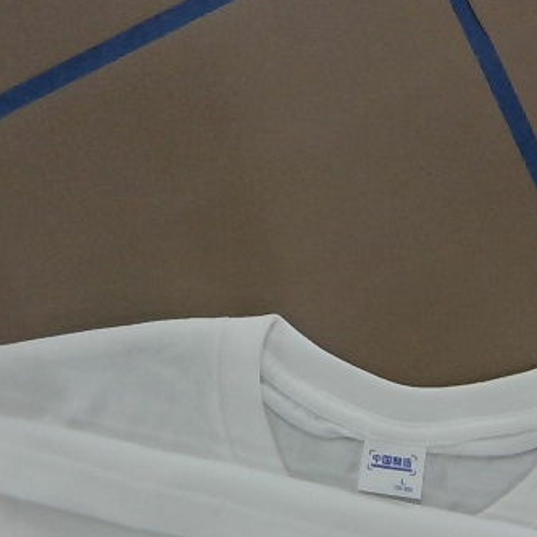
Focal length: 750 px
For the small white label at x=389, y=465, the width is 1.2 inches.
